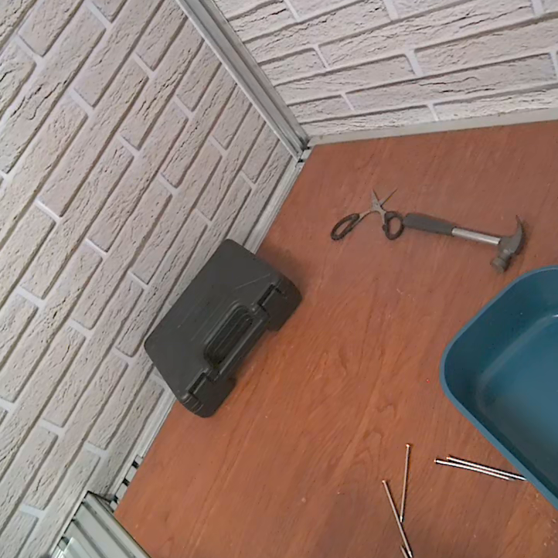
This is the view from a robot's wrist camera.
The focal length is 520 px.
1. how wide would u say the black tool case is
23.3 centimeters
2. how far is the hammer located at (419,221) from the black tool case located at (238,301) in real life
28.3 centimeters
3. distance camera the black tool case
80.5 centimeters
